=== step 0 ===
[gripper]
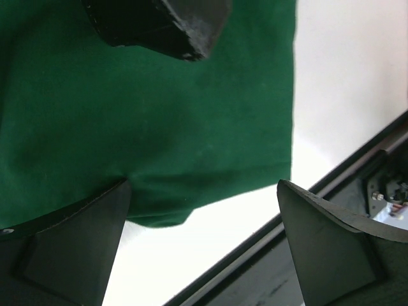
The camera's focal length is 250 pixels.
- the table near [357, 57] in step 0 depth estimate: 0.27 meters
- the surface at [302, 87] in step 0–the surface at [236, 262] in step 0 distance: 0.20 meters
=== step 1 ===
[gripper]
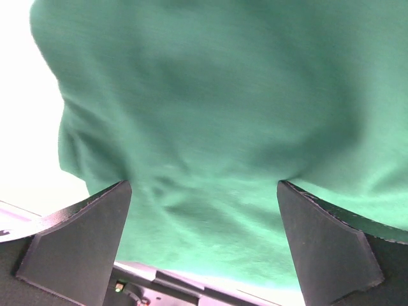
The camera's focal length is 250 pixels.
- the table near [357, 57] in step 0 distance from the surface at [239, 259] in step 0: 0.27 meters
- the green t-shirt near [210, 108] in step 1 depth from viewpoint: 0.12 meters
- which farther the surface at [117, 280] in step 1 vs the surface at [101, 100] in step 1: The surface at [117, 280] in step 1
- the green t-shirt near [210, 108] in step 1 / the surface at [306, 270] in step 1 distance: 0.09 meters
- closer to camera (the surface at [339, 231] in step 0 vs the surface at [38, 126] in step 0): The surface at [339, 231] in step 0
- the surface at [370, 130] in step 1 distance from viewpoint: 0.13 meters
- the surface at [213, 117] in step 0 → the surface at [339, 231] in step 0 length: 0.12 meters
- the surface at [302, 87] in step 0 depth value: 0.25 meters
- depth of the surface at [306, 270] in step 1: 0.11 meters
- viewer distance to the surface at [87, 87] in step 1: 0.12 meters
